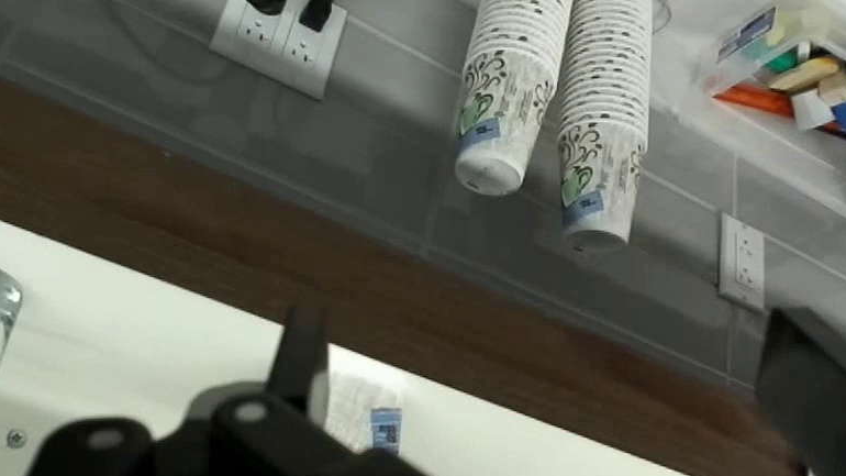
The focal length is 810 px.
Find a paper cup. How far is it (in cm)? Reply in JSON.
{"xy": [597, 145], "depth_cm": 75.9}
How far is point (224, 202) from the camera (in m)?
0.343
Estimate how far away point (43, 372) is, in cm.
50.3
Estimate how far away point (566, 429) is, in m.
0.386
